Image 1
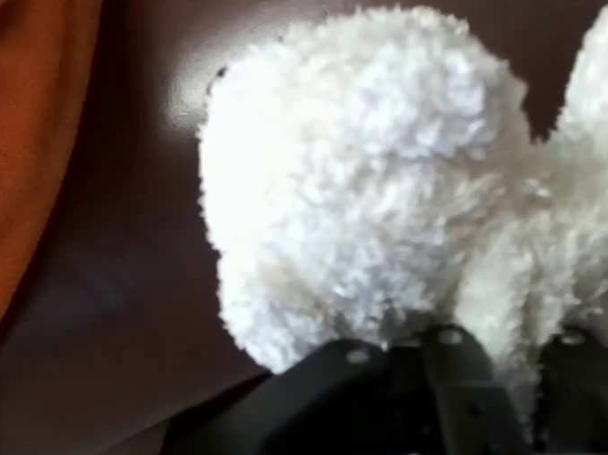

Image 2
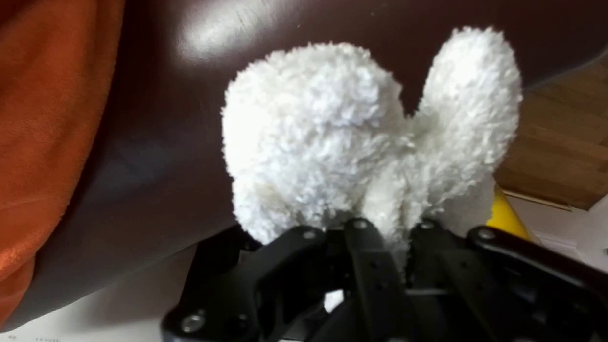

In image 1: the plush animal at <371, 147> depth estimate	118mm
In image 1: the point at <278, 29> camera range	366mm
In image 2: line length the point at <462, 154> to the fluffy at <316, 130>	55mm
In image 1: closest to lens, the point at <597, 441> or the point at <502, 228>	the point at <597, 441>
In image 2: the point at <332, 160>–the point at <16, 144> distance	282mm
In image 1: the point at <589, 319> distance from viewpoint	134mm
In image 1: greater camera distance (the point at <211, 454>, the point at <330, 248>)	the point at <330, 248>
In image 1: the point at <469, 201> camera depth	123mm
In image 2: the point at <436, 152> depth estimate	133mm
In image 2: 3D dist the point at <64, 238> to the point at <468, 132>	420mm
